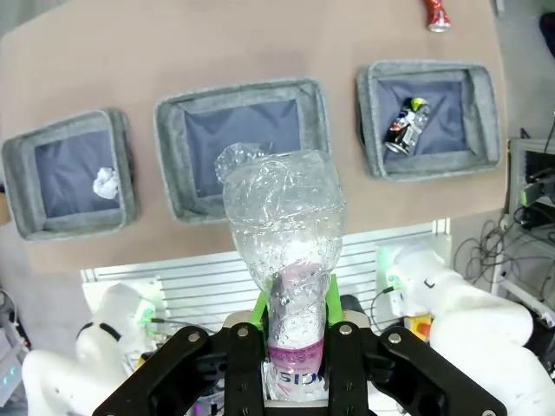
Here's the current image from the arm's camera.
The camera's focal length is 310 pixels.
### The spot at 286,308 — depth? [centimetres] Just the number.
11.0

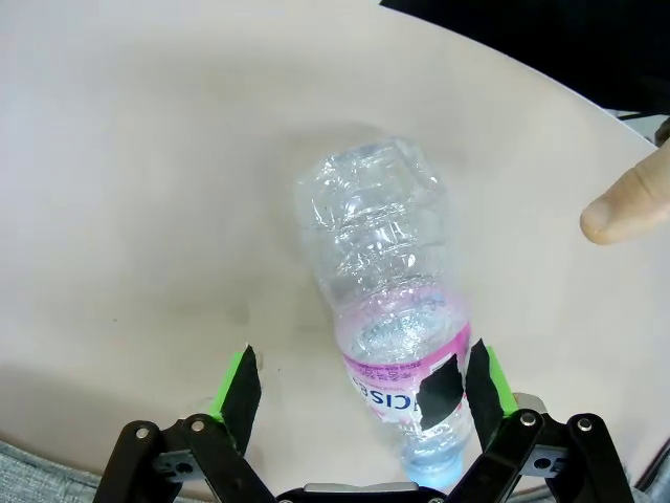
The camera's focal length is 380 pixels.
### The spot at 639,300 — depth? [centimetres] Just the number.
21.3

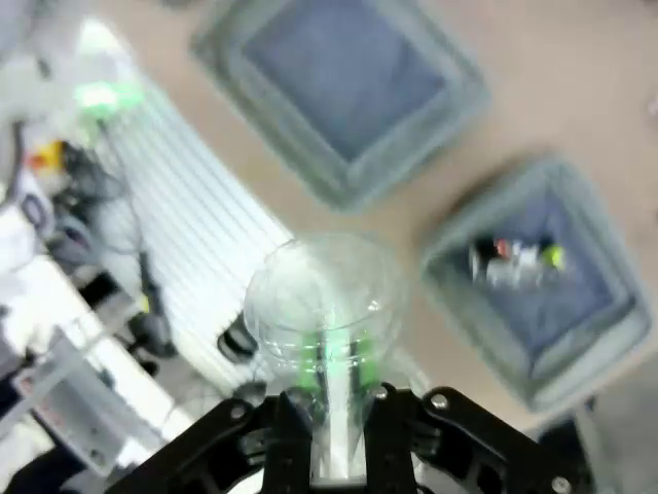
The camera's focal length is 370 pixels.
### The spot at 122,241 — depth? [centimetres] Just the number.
77.7

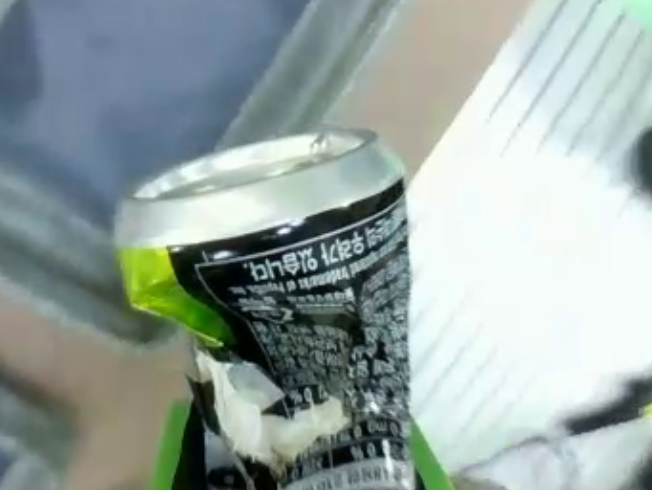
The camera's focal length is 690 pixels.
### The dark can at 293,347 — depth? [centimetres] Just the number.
11.4

